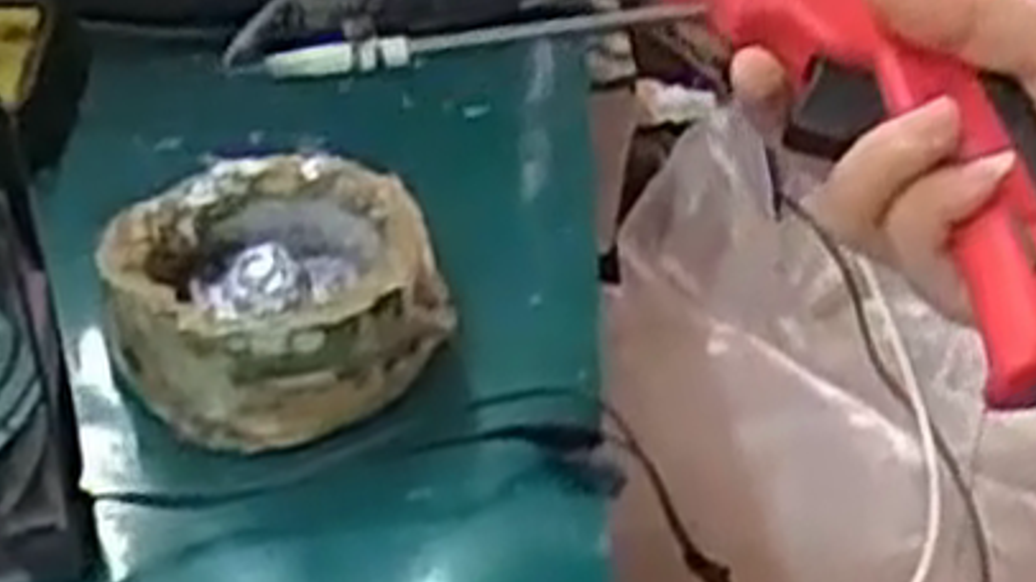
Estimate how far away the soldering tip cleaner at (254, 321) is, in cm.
54.2
